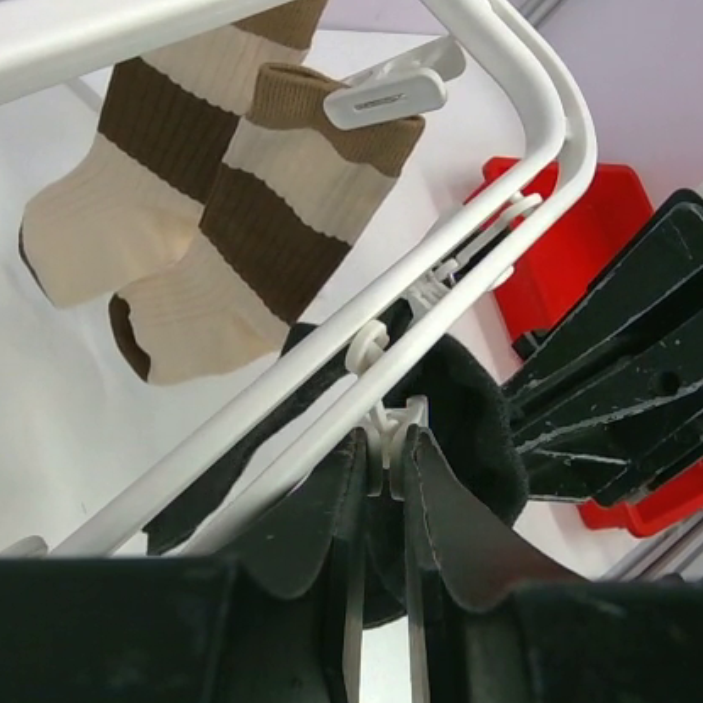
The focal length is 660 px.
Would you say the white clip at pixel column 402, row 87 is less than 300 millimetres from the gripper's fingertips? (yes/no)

Yes

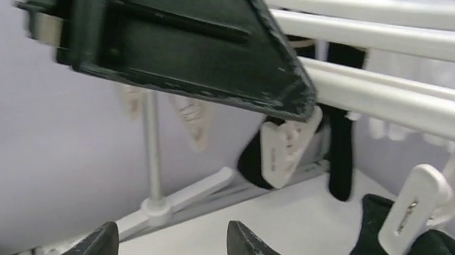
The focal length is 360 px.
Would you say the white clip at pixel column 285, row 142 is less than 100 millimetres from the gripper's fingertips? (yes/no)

Yes

